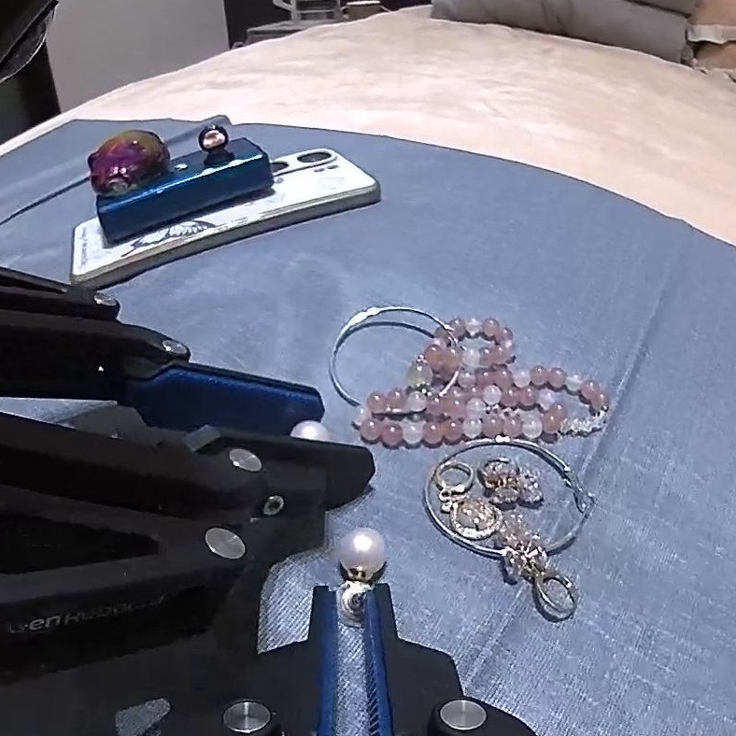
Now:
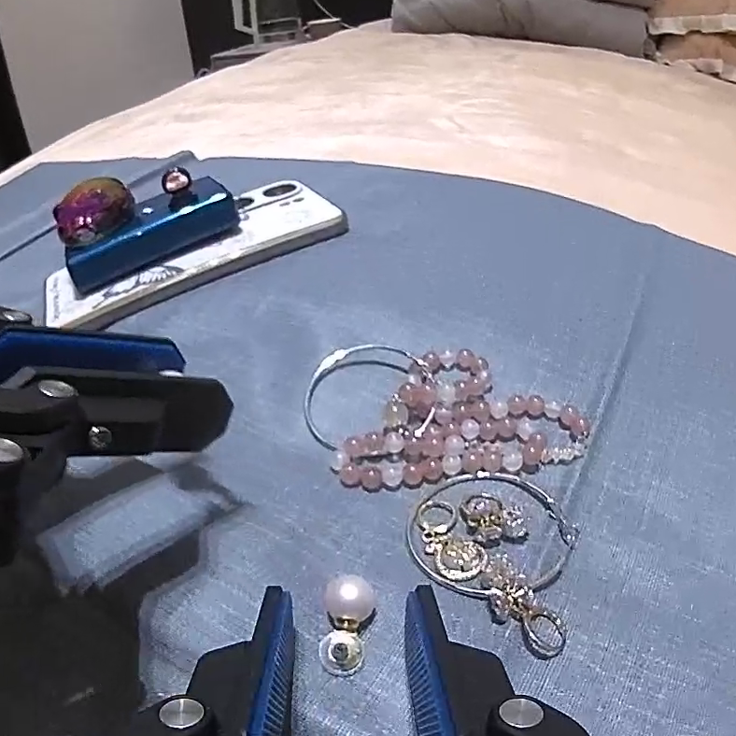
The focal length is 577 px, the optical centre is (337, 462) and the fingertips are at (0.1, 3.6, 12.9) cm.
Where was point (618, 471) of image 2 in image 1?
[636, 447]
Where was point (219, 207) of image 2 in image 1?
[255, 167]
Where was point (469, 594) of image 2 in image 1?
[482, 553]
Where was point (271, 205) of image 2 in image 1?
[305, 171]
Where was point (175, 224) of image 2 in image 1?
[209, 181]
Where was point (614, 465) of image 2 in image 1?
[631, 442]
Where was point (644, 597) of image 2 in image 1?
[655, 571]
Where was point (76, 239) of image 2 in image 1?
[109, 188]
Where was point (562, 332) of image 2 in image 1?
[587, 312]
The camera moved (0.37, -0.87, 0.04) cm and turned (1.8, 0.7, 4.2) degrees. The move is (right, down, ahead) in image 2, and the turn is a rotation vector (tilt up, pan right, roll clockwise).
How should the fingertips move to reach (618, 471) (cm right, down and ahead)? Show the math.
Same point in image 1: (636, 447)
Lens distortion: too large to triangulate
Depth by eye ≈ 16.1 cm
Right of the camera ≈ 8.6 cm
Down from the camera ≈ 0.3 cm
From the fingertips = (right, down, depth) − fingertips = (8.6, 0.3, 16.1) − (0.1, 3.6, 12.9) = (8.5, -3.3, 3.2) cm
Would the fingertips close on that exact spot? no
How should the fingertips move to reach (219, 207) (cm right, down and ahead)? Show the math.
Same point in image 1: (255, 167)
Lens distortion: too large to triangulate
Depth by eye ≈ 26.3 cm
Right of the camera ≈ -5.8 cm
Down from the camera ≈ -12.7 cm
From the fingertips = (right, down, depth) − fingertips = (-5.8, -12.7, 26.3) − (0.1, 3.6, 12.9) = (-5.9, -16.3, 13.4) cm
Would the fingertips close on that exact spot? no
